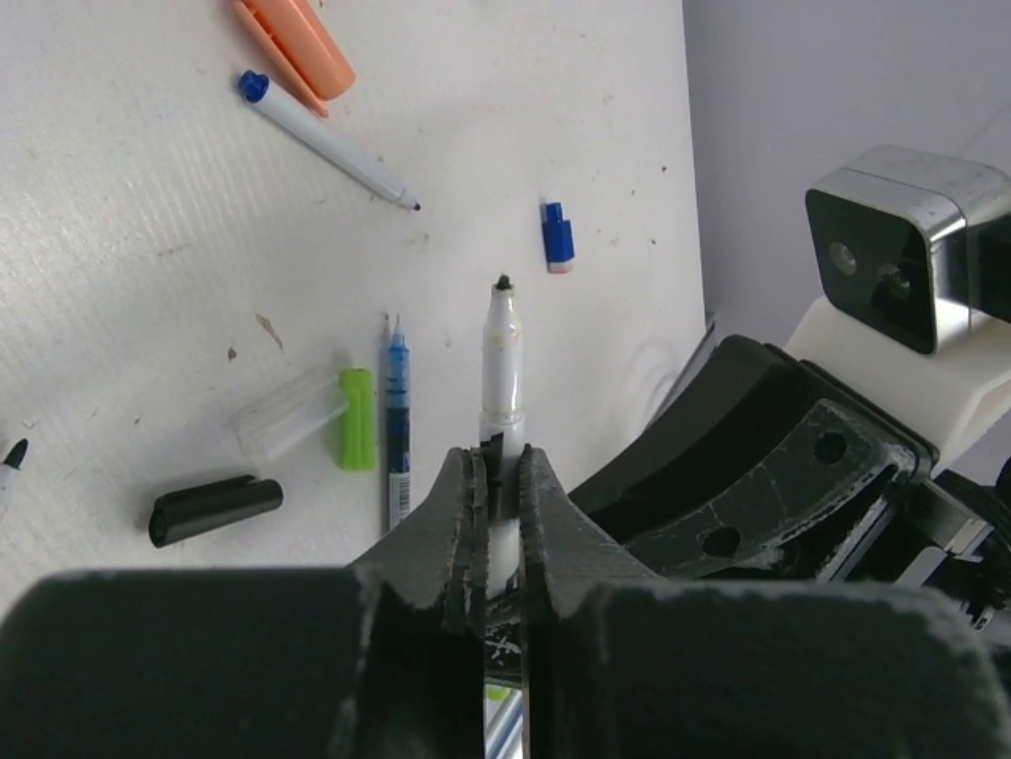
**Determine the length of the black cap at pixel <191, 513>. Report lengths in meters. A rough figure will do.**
0.04

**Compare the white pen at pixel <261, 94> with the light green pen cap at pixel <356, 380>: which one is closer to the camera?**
white pen

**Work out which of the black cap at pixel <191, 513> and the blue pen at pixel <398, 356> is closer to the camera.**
black cap

